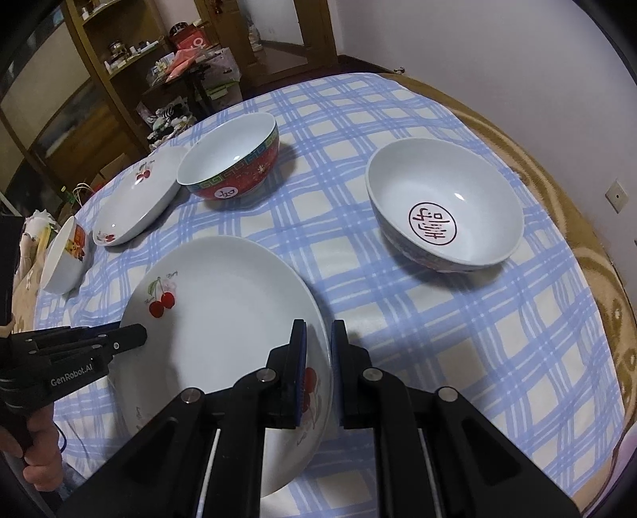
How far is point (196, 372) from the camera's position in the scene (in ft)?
0.499

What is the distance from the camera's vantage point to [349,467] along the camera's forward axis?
0.371 ft

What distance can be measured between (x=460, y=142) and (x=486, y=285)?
0.618ft

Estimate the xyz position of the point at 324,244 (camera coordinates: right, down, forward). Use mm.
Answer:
(5, -15, 185)

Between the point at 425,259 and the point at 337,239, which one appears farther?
the point at 337,239

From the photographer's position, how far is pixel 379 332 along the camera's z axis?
14.6 cm

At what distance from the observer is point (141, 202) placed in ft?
0.940

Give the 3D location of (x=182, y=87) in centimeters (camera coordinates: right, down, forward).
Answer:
(-83.4, -108.5, 104.8)

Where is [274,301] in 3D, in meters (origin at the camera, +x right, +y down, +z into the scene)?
(-0.026, 0.023, 0.144)

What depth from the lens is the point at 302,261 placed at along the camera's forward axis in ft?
0.593

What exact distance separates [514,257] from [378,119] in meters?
0.218

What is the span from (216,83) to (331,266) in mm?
1520

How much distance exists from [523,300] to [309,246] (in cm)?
17.3

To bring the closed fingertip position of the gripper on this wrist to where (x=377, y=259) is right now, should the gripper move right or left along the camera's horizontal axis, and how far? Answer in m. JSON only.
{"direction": "right", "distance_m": 0.042}

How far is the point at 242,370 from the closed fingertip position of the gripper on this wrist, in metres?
0.061

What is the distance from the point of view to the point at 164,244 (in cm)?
22.1

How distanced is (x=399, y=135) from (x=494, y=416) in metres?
0.273

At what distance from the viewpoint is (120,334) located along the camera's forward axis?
0.137 m

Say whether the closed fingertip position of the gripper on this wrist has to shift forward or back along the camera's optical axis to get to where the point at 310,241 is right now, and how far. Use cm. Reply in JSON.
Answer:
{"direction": "forward", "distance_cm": 5.9}

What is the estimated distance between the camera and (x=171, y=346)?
164 millimetres

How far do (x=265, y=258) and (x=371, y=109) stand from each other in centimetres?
25.9

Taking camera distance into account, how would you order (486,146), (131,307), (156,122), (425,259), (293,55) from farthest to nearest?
(293,55) > (156,122) > (486,146) > (131,307) > (425,259)

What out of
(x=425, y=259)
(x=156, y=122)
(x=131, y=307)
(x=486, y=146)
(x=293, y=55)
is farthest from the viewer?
(x=293, y=55)

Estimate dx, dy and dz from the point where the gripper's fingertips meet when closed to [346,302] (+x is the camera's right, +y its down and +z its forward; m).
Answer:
(0.018, -0.011, 0.032)

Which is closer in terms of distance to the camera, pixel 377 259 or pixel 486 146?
pixel 377 259

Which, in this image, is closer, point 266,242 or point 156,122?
point 266,242

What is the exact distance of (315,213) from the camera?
0.202 metres
